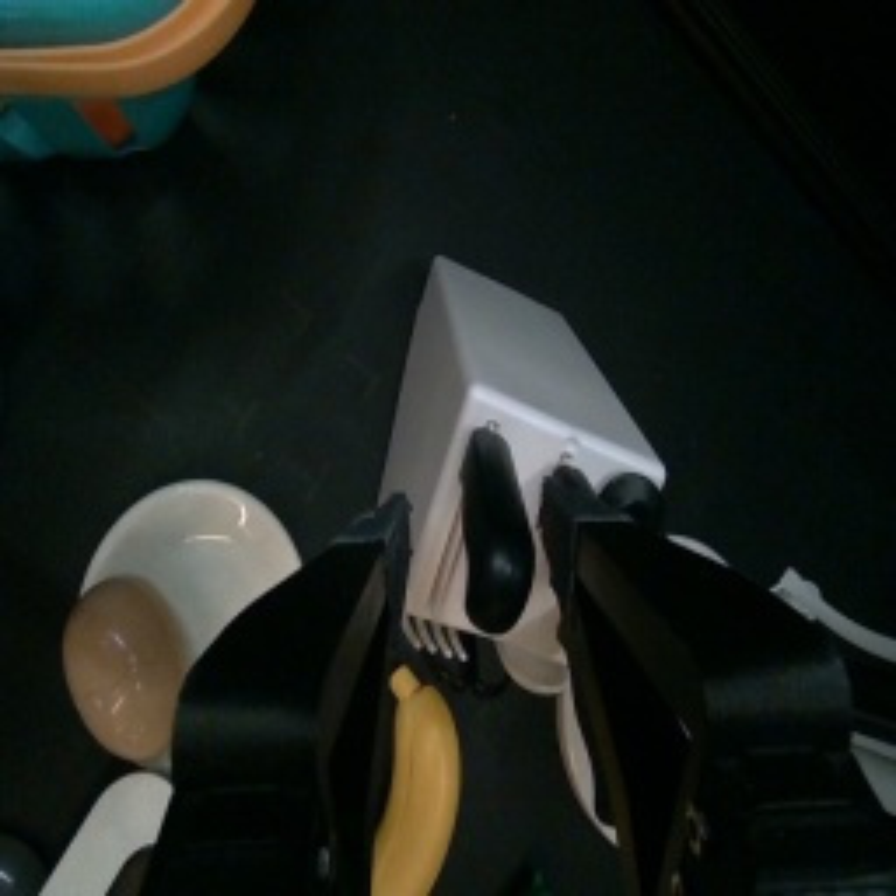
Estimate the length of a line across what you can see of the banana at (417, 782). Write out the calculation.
Actual span ~ 3.3 cm
Opposite edges: (390, 780), (459, 787)
Apparent span = sqrt((459 - 390)**2 + (787 - 780)**2) = 69 px
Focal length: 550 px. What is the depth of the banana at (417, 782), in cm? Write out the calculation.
Depth = focal length * actual span / apparent span = 550 * 3.3 / 69 = 26.3 cm
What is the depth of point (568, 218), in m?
0.33
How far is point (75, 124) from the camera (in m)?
0.21
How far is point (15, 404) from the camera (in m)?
0.24
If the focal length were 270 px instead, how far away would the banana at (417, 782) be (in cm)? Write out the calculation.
Depth = focal length * actual span / apparent span = 270 * 3.3 / 69 = 12.9 cm
